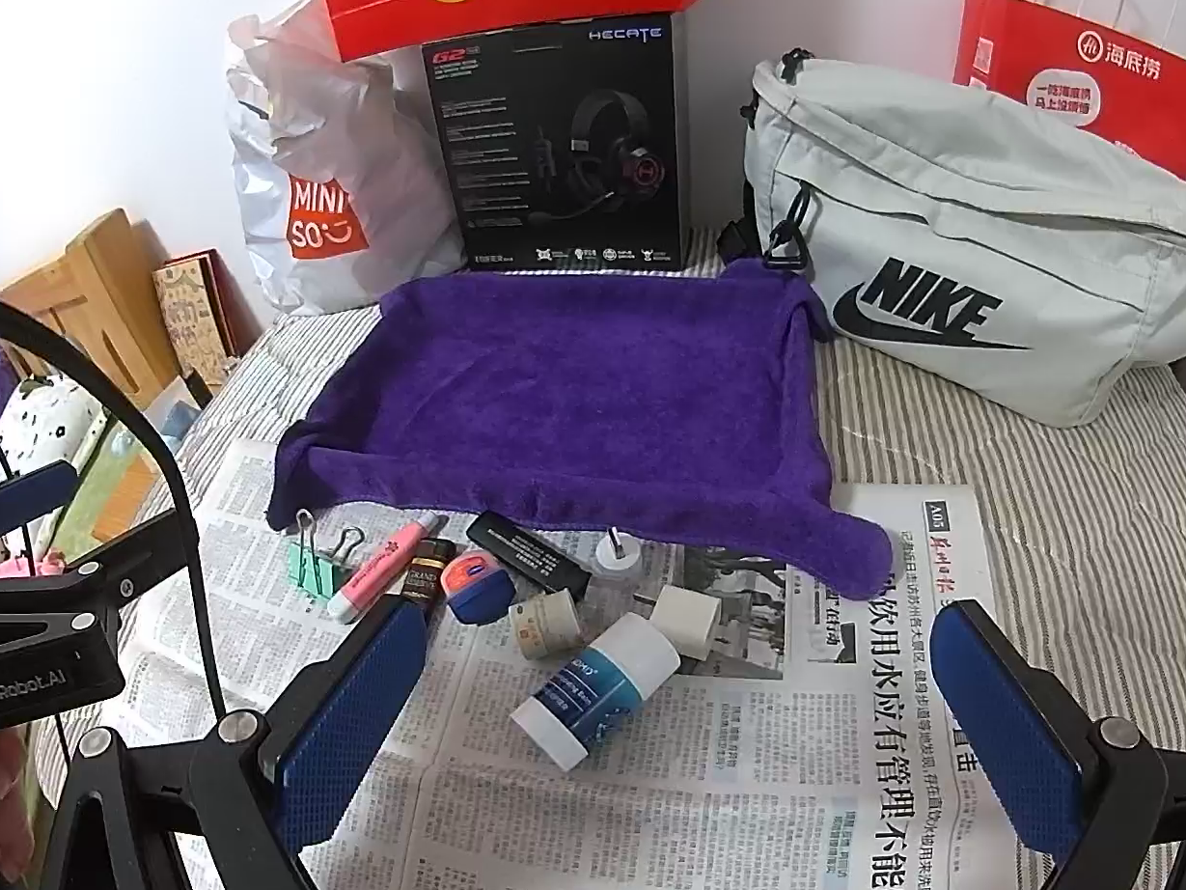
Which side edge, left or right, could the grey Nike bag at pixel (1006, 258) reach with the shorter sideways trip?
Right.
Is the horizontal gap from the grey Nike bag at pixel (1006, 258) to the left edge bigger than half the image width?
Yes.
